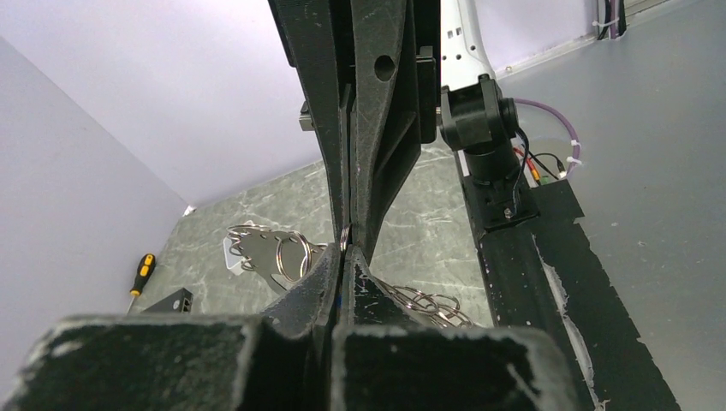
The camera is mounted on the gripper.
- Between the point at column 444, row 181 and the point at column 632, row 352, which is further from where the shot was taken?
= point at column 444, row 181
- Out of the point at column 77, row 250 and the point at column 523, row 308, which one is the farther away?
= point at column 77, row 250
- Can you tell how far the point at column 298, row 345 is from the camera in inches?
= 1.7
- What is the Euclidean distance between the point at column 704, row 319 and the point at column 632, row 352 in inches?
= 2.5
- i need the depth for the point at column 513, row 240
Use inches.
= 17.5
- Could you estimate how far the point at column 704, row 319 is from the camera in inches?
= 12.1
